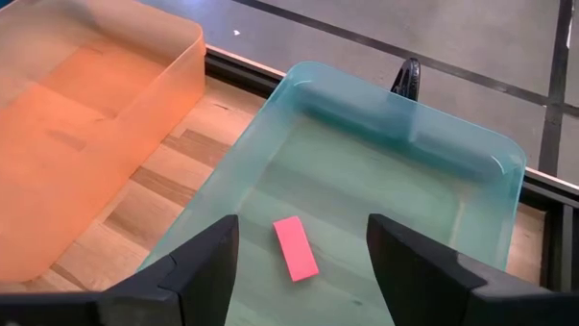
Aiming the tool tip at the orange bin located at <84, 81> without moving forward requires 22.1 cm left and 3.2 cm up.
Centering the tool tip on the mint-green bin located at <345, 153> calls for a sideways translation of 5.3 cm right.
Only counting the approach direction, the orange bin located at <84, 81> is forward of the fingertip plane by 25.4 cm.
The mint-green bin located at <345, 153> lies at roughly 29.4 cm from the camera.
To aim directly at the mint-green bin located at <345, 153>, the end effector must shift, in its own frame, down.
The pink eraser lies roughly 14.3 cm from the fingertips.
